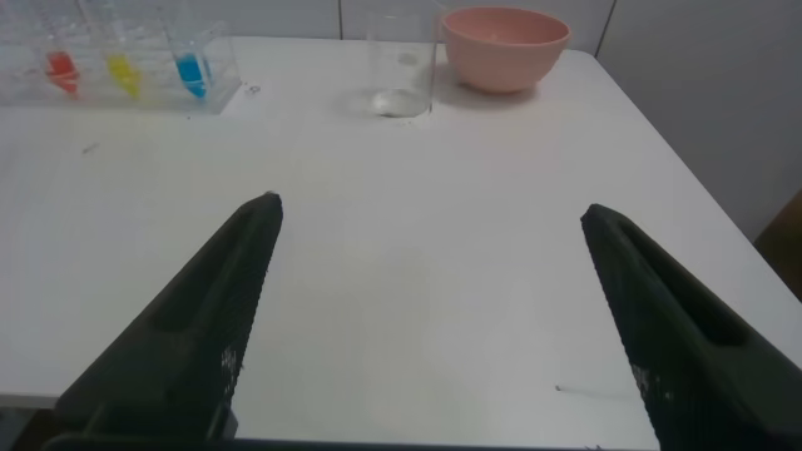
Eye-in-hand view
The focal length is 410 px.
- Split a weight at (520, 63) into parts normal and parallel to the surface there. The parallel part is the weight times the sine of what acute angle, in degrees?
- roughly 71°
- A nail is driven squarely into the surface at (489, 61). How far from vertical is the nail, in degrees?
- roughly 71°
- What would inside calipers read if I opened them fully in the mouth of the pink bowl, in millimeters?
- roughly 139 mm
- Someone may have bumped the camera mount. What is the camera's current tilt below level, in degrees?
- roughly 42°
